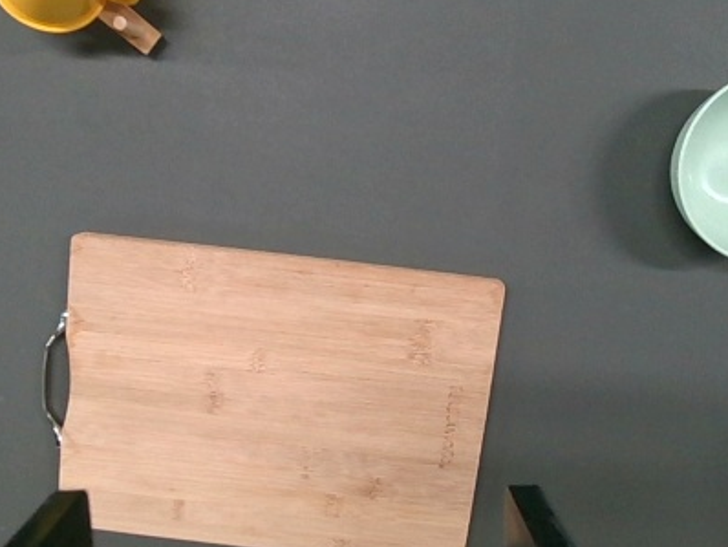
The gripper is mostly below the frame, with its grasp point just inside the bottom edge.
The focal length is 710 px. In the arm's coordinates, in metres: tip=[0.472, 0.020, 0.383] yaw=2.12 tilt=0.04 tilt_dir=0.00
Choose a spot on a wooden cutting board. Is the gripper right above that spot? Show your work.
Wooden cutting board: at (277, 396)
Going straight down, the gripper lands at: (343, 286)
Gap right in the image ~ -0.054 m
Gap up in the image ~ -0.086 m
Image right, in the arm's axes = (cos(yaw), sin(yaw)) = (cos(2.12), sin(2.12)) = (-0.522, 0.853)
Image up, in the arm's axes = (-sin(yaw), cos(yaw)) = (-0.853, -0.522)
Move = gap right * image right + gap up * image up = -0.054 * (-0.522, 0.853) + (-0.086) * (-0.853, -0.522) = (0.102, -0.001) m
Target = tip + move = (0.472, 0.020) + (0.102, -0.001) = (0.574, 0.019) m
Length of the move = sqrt(0.102**2 + (-0.001)**2) = 0.102 m
Lined up (within 0.02 m)? 0.102 >= 0.02, so no
